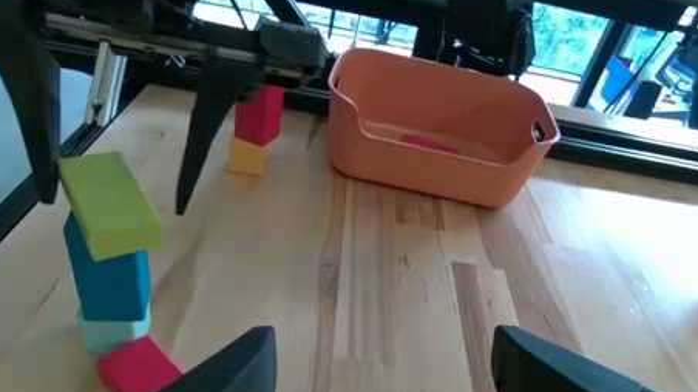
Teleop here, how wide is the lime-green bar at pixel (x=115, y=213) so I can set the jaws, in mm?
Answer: 29 mm
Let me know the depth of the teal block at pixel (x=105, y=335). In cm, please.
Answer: 26.8 cm
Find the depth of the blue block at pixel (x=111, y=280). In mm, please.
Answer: 240 mm
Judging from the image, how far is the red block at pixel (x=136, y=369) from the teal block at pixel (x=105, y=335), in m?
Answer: 0.027 m
